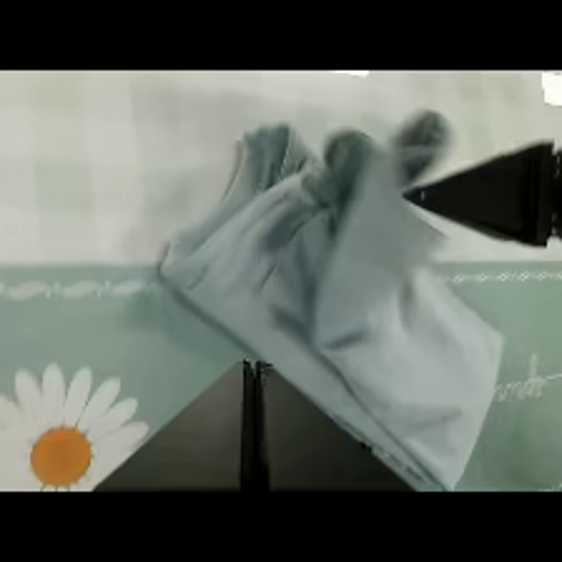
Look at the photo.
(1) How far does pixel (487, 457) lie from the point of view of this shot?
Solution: 57.8 cm.
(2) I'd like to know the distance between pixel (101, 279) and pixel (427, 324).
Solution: 31.2 cm.
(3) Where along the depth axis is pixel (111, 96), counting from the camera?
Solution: 45.7 cm.
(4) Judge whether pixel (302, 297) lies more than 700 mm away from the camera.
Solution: No.
